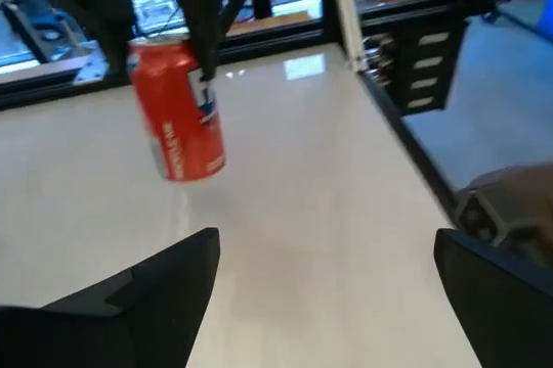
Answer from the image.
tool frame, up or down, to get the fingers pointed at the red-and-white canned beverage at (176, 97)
Up
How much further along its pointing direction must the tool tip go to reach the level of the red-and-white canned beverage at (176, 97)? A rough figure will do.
Approximately 0.16 meters
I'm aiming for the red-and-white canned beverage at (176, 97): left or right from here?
Left
